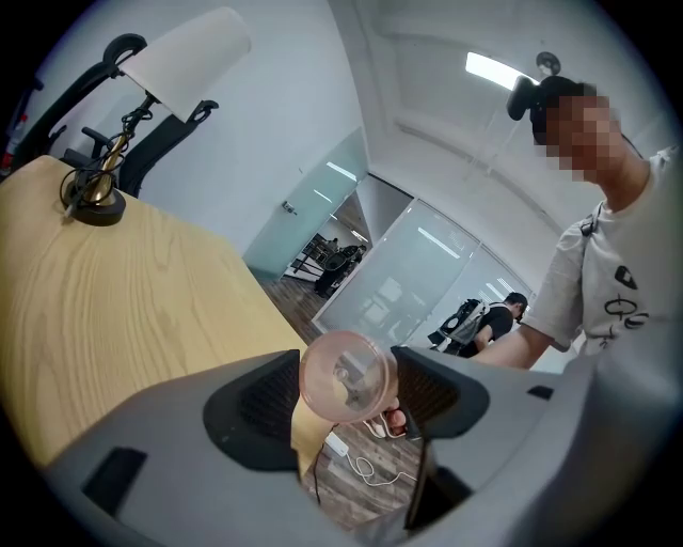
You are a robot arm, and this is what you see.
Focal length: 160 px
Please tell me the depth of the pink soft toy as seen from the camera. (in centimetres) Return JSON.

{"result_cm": null}

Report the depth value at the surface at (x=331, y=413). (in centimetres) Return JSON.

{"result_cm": 7}

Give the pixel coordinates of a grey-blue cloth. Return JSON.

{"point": null}

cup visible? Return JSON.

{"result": true}

